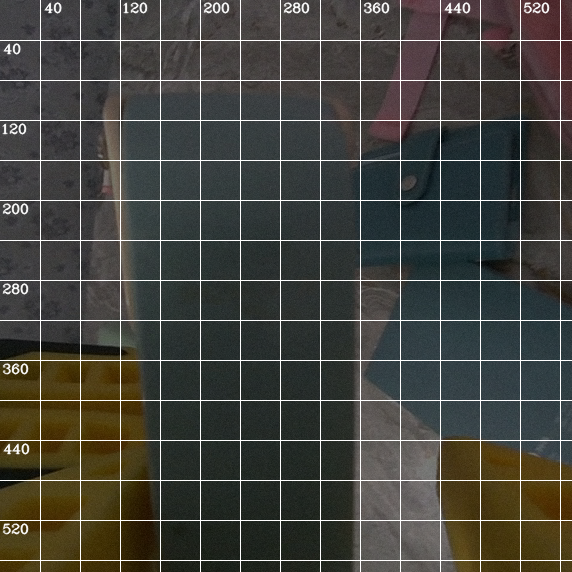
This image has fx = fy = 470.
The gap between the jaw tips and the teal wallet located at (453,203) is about 17.9 cm.
